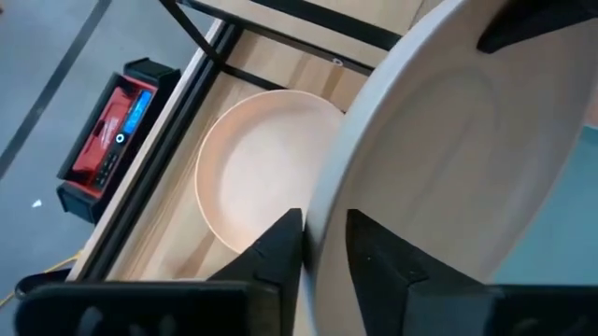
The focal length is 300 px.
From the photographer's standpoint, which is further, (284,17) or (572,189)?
(572,189)

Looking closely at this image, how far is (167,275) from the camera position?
338 millimetres

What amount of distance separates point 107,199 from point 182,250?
0.709m

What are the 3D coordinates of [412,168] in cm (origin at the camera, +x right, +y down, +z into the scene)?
(5.5, -0.1, 14.9)

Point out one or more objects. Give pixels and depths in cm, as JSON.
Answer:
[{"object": "pale pink plate", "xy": [257, 168], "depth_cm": 34.7}]

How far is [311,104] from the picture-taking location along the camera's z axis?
1.128ft

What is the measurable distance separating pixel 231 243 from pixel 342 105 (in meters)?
0.197

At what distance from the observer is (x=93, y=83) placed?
1.435 m

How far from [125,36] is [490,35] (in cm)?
173.2

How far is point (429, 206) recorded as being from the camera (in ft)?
0.554

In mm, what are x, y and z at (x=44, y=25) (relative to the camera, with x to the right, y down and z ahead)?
(-1328, -751, 1551)

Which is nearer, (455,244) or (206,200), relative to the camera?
(455,244)

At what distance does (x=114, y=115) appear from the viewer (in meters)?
0.918

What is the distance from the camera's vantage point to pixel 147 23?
1.455m

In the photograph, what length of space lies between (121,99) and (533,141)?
1.026m

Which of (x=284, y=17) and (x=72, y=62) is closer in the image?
(x=284, y=17)

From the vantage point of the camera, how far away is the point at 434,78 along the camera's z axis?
0.131m

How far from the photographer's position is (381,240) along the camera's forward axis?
79mm
